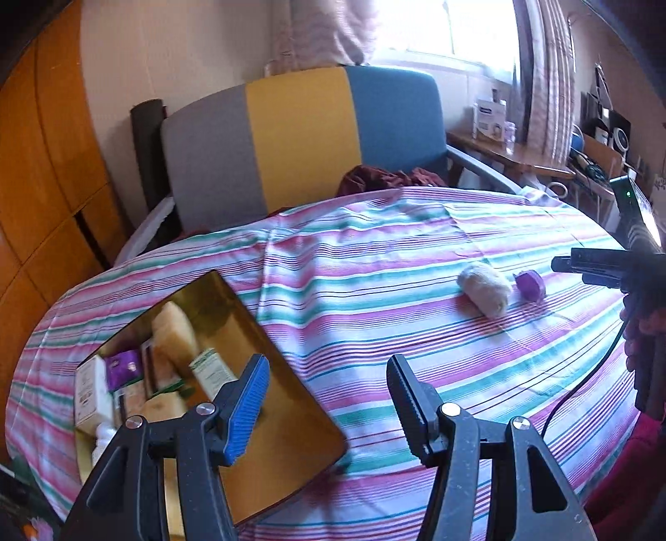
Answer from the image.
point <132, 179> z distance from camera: 966mm
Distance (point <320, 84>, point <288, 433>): 1005mm
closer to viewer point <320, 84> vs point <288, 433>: Point <288, 433>
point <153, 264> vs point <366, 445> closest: Point <366, 445>
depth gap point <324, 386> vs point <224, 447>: 177mm
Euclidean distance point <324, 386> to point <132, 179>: 1434mm
